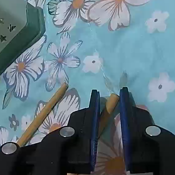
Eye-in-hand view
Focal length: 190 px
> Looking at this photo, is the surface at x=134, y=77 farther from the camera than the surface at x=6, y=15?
No.
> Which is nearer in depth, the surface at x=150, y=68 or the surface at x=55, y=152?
surface at x=55, y=152
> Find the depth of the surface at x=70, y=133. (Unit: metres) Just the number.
0.085
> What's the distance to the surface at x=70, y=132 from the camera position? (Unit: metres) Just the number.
0.086
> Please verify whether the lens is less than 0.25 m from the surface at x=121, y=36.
Yes.
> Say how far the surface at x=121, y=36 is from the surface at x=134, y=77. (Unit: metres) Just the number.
0.033
